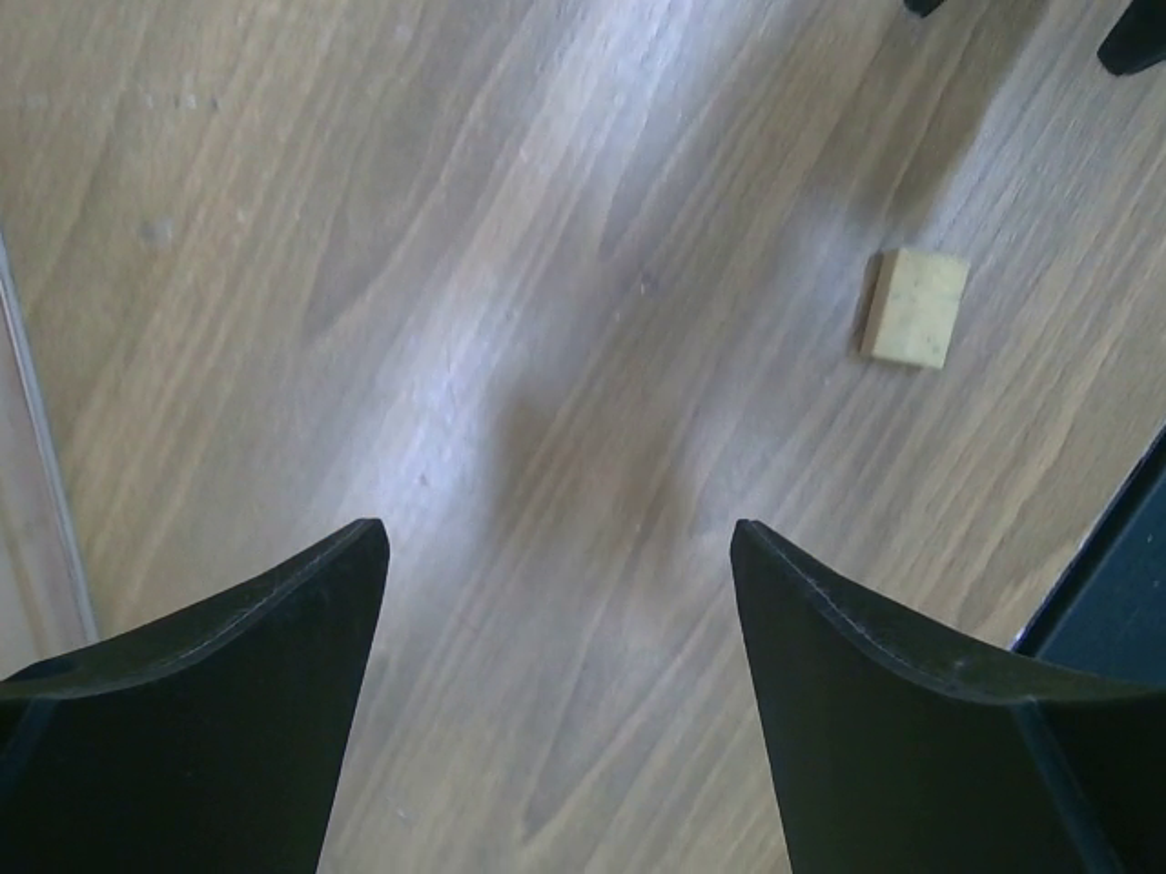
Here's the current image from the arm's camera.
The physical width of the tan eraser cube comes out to 0.024 m.
